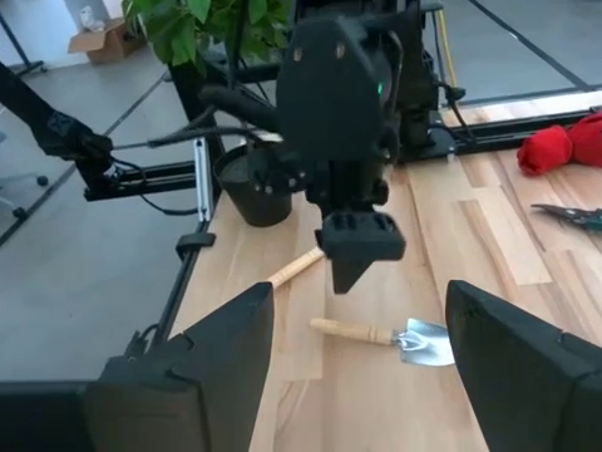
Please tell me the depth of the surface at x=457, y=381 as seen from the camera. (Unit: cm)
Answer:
39.2 cm
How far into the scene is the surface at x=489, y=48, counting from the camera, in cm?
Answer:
347.0 cm
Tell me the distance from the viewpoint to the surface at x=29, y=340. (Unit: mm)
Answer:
1723 mm
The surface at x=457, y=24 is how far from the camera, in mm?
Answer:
4127 mm
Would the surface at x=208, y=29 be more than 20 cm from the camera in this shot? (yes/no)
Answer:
yes
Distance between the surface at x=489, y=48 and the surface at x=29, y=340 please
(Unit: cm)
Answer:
386.5 cm
